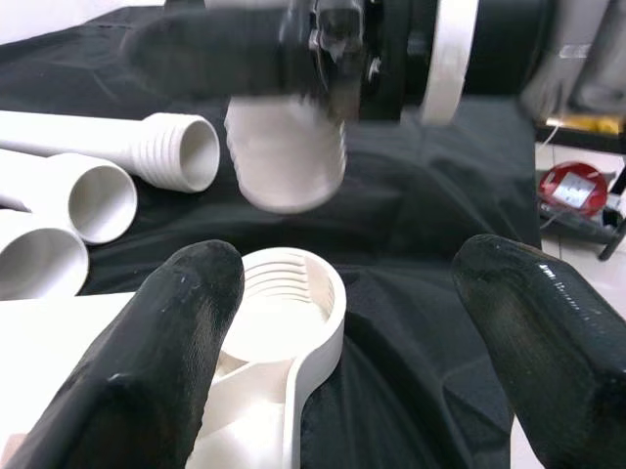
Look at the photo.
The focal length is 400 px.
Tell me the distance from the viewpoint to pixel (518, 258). Looks like 7.6 centimetres.
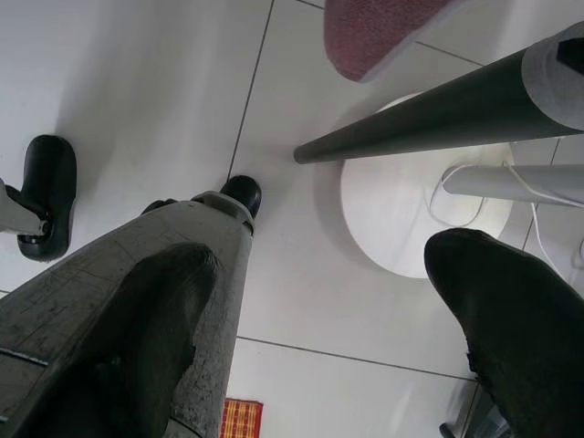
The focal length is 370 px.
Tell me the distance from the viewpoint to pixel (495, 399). Looks like 7.6 centimetres.
